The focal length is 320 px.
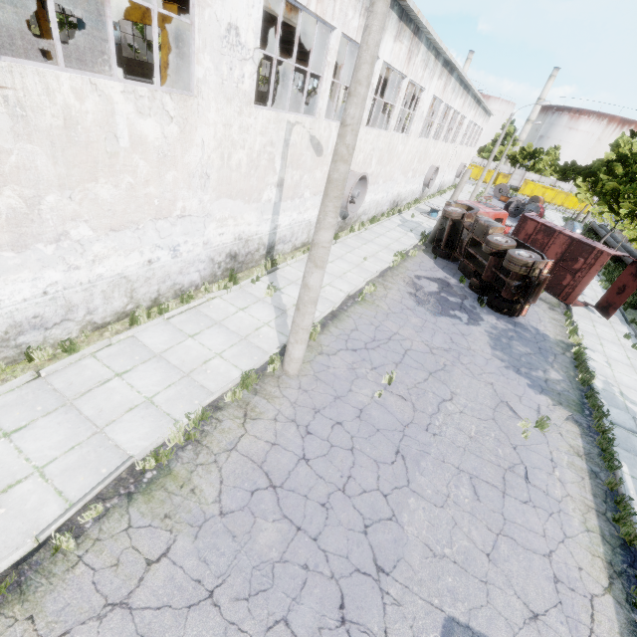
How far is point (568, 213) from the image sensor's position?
175ft

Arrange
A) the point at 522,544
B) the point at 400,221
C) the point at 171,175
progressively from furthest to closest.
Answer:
1. the point at 400,221
2. the point at 171,175
3. the point at 522,544

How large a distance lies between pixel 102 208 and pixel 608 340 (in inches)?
788

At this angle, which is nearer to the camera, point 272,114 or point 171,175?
point 171,175

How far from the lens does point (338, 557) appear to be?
5.23 meters

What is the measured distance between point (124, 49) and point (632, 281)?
4099cm

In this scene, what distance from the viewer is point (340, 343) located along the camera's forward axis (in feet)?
32.7

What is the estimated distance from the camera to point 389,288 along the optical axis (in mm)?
14047

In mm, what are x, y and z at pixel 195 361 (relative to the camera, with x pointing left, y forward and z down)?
(3086, 7996, 1087)

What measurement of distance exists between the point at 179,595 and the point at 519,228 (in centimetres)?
2305

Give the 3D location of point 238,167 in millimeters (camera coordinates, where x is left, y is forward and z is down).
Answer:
(2429, 9656, -4572)

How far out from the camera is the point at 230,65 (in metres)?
7.89

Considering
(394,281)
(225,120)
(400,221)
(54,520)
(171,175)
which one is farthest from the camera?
(400,221)

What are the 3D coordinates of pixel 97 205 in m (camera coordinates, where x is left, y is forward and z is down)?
(4.70, 6.76, -2.40)

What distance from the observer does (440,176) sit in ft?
119

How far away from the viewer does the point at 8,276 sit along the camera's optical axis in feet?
19.7

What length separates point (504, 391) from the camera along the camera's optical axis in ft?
32.3

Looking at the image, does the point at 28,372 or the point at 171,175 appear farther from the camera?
the point at 171,175

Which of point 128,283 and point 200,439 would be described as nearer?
point 200,439

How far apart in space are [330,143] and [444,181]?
104 ft

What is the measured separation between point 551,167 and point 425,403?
7717 centimetres

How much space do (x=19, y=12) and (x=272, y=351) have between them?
744 inches

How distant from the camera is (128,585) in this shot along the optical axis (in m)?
4.32
